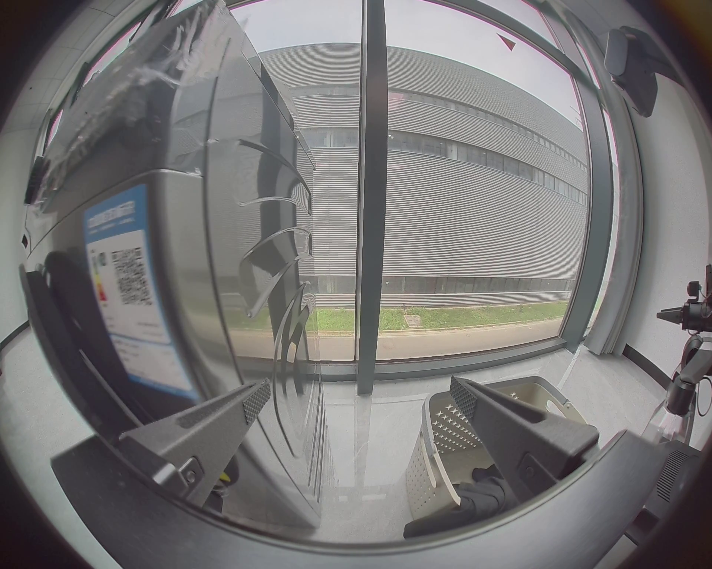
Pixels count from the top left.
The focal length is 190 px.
- camera range to pixel (199,361): 8.2 cm
- measured distance pixel (445,278) to pixel (395,405): 56.9 cm
- pixel (424,431) observed depth: 28.7 cm
- true distance pixel (199,361) to pixel (315,137): 74.8 cm
- depth at pixel (395,405): 68.4 cm
